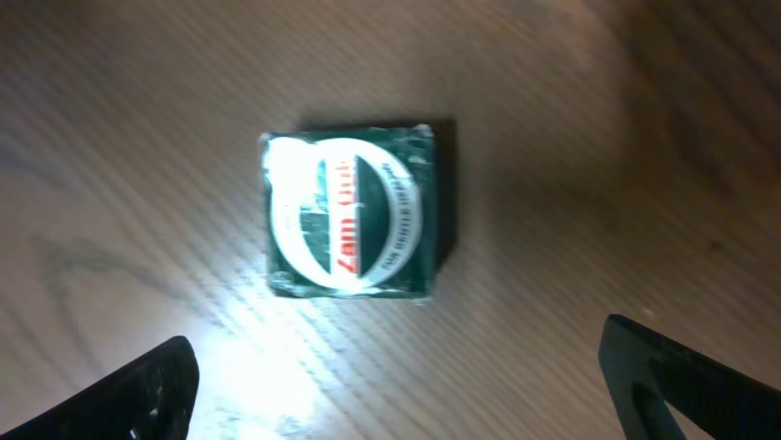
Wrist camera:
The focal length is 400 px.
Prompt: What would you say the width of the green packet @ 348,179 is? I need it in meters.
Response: 0.062 m

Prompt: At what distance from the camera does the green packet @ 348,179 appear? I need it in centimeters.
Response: 14.3 cm

